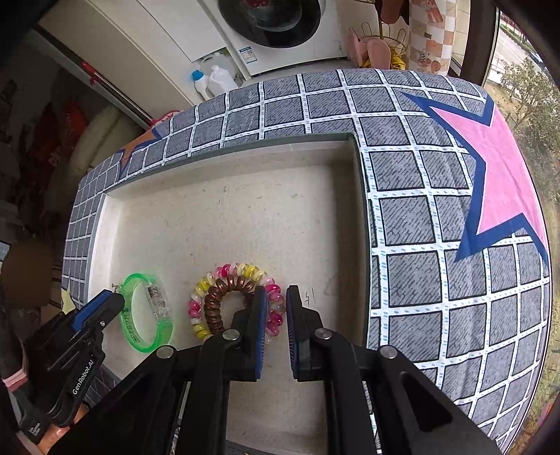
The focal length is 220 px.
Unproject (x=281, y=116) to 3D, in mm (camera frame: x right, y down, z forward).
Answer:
(7, -115, 180)

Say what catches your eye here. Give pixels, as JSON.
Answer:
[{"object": "brown tie", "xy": [214, 308]}, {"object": "pink-yellow tie", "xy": [242, 270]}, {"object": "bangle", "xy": [135, 329]}]

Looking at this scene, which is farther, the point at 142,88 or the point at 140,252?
the point at 142,88

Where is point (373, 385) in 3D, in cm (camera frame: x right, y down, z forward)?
(3.3, 4.9, 5.5)

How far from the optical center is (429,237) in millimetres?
117

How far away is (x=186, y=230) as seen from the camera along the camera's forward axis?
0.180 m

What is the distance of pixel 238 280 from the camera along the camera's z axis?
136 millimetres

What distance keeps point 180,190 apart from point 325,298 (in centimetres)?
16.5

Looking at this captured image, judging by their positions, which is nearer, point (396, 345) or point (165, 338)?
point (396, 345)

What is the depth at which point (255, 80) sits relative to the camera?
104.2 cm

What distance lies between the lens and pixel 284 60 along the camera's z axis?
2.933 ft

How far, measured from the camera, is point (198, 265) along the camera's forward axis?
166mm

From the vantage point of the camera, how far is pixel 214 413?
3.9 centimetres

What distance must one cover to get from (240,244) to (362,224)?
0.087m

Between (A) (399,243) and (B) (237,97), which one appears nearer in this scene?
(A) (399,243)

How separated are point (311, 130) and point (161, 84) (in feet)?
3.337

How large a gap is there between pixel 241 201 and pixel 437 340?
0.176 meters

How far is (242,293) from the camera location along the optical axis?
0.477 ft
